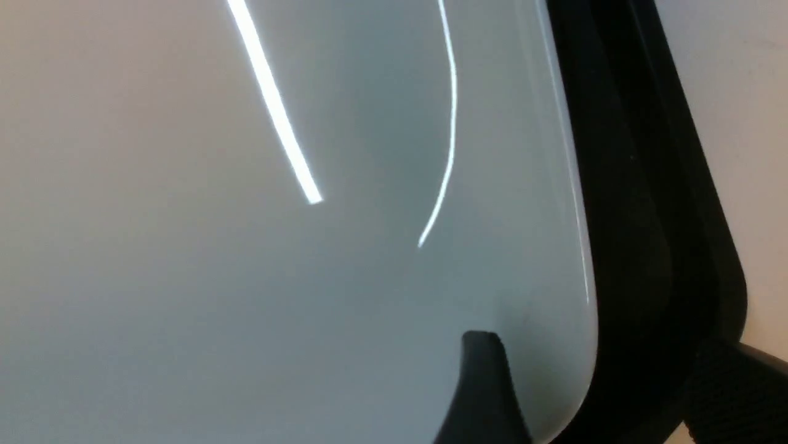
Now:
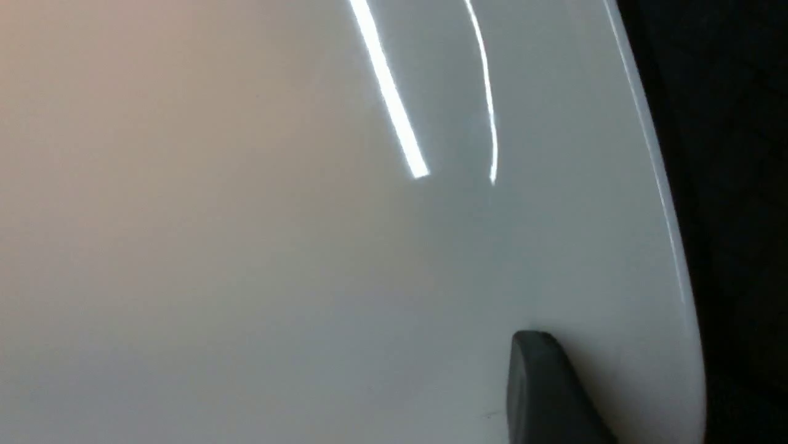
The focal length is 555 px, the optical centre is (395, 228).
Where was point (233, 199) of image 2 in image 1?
[109, 212]
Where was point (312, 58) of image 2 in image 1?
[175, 88]
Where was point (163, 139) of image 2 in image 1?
[42, 162]
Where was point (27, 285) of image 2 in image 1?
out of view
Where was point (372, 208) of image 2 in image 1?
[235, 213]
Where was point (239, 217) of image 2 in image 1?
[115, 228]
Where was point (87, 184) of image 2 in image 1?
out of view
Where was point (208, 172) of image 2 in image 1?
[85, 190]
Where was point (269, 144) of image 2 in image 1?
[140, 163]
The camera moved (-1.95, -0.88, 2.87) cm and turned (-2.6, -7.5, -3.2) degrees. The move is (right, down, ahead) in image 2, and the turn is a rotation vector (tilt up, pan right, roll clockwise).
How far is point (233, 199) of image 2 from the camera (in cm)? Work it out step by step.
Same point in image 1: (109, 212)
Lens distortion: small
Without the rotation = (109, 212) rotated by (2.6, 7.5, 3.2) degrees = (197, 175)
Parallax in x = 197 - 233 = -36 px
Pixels from centre = 197 - 395 = -198 px
Depth = (focal length · move right - pixels from centre · move ahead) / parallax = (555 · (-1.95) - (-198) · 2.87) / (-36) = (-1082.25 - (-568.26)) / (-36) = -513.99 / (-36) = 14.3 cm
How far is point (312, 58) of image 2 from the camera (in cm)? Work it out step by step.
Same point in image 1: (175, 88)
Lens distortion: small
Without the rotation = (175, 88) rotated by (2.6, 7.5, 3.2) degrees = (262, 57)
Parallax in x = 262 - 312 = -50 px
Pixels from centre = 262 - 395 = -133 px
Depth = (focal length · move right - pixels from centre · move ahead) / parallax = (555 · (-1.95) - (-133) · 2.87) / (-50) = (-1082.25 - (-381.71)) / (-50) = -700.54 / (-50) = 14.0 cm
